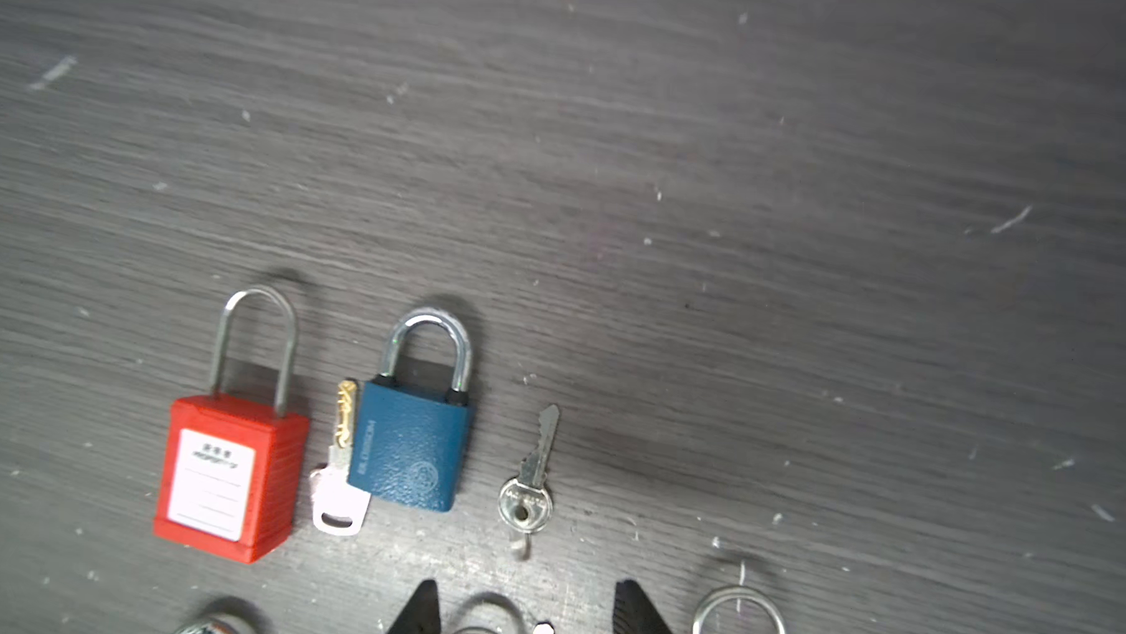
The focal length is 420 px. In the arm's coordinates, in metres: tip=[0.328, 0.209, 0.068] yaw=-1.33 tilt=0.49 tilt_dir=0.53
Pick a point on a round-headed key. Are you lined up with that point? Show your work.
Round-headed key: at (525, 495)
Spot straight below the gripper: (549, 512)
Gap right in the picture ≈ -0.009 m
Gap up in the picture ≈ 0.005 m
Picture right, in the arm's axes = (cos(yaw), sin(yaw)) = (cos(-1.33), sin(-1.33)) = (0.238, -0.971)
Picture up, in the arm's axes = (-sin(yaw), cos(yaw)) = (0.971, 0.238)
Move = gap right * picture right + gap up * picture up = -0.009 * (0.238, -0.971) + 0.005 * (0.971, 0.238) = (0.003, 0.010) m
Goal = tip + move = (0.328, 0.209) + (0.003, 0.010) = (0.331, 0.219) m
Length of the move = sqrt(0.003^2 + 0.010^2) = 0.010 m
Lined up (within 0.02 m)? 0.010 < 0.02, so yes
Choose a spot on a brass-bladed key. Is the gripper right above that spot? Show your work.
Brass-bladed key: at (341, 462)
Spot straight below the gripper: (549, 512)
Gap right in the picture ≈ -0.076 m
Gap up in the picture ≈ 0.016 m
Picture right, in the arm's axes = (cos(yaw), sin(yaw)) = (cos(-1.33), sin(-1.33)) = (0.238, -0.971)
Picture up, in the arm's axes = (-sin(yaw), cos(yaw)) = (0.971, 0.238)
Move = gap right * picture right + gap up * picture up = -0.076 * (0.238, -0.971) + 0.016 * (0.971, 0.238) = (-0.003, 0.078) m
Goal = tip + move = (0.328, 0.209) + (-0.003, 0.078) = (0.325, 0.287) m
Length of the move = sqrt((-0.003)^2 + 0.078^2) = 0.078 m
Lined up (within 0.02 m)? 0.078 >= 0.02, so no
